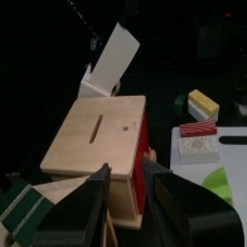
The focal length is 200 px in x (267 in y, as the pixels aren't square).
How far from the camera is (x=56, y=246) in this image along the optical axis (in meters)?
0.067

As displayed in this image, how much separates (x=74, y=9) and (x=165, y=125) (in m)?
0.470

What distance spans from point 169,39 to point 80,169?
0.540 m

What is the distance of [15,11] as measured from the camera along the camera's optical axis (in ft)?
1.516

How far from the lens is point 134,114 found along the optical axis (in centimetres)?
32.2

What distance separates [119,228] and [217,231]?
261 mm

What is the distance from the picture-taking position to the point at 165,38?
2.292 ft

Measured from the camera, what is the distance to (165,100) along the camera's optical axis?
1.641 ft

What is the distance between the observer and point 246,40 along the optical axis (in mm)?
595

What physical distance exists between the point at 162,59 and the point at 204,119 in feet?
0.912

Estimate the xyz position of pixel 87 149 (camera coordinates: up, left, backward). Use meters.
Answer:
(-0.029, 0.053, -0.293)

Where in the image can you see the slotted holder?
(97, 134)

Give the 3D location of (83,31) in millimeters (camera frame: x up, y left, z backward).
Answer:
(260, 149, -754)

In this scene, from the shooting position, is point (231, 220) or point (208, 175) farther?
point (208, 175)

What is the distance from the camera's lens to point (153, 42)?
2.305ft

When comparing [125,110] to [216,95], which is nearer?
[125,110]

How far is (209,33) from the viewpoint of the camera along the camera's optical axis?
0.518 meters

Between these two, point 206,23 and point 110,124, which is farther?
point 206,23
